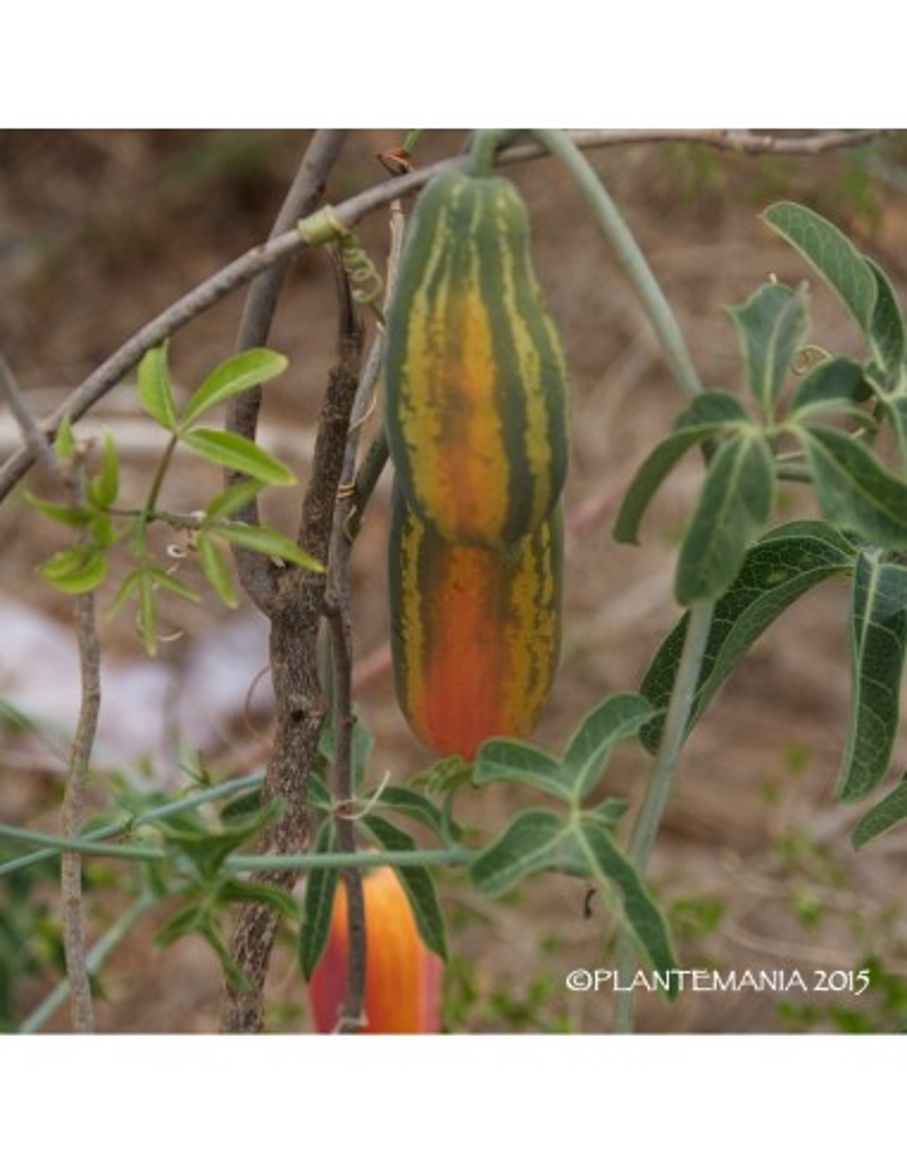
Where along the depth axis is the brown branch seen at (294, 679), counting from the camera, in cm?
94.4 centimetres
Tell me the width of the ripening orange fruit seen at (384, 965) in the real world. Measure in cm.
4.7 centimetres
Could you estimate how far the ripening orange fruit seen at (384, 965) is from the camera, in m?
1.042 metres
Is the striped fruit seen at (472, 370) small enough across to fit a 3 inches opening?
Yes
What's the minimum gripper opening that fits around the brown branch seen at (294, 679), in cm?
1.8 centimetres
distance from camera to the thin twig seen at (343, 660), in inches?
36.0 inches
